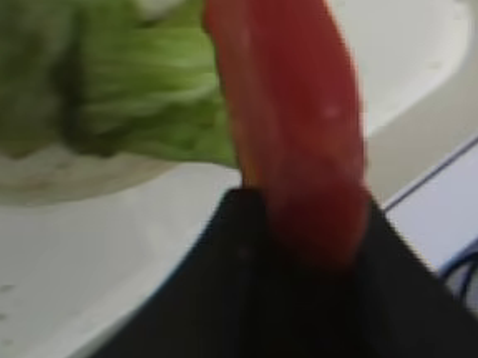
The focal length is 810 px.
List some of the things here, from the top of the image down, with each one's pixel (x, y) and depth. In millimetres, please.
1. green lettuce leaf: [138, 73], 194 mm
2. green lettuce leaf: [198, 131], 206 mm

